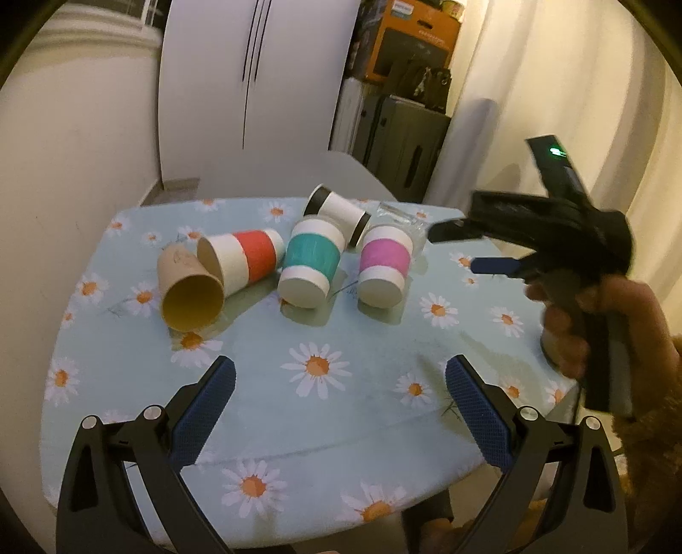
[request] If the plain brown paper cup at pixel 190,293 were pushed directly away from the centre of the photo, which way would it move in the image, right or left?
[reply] Left.
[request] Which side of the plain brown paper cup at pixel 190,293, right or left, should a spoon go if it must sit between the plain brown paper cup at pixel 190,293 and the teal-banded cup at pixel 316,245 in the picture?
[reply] Right.
